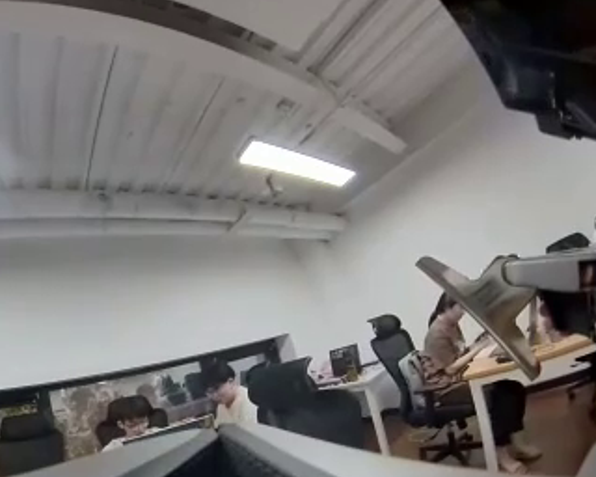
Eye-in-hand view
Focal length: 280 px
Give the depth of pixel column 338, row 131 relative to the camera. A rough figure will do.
103 in
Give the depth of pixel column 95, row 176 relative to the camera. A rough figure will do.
70 in
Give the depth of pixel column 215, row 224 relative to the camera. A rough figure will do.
91 in
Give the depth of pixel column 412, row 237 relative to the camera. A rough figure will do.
115 in
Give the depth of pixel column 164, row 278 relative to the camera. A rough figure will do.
88 in
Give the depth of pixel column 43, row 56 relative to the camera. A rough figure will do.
37 in
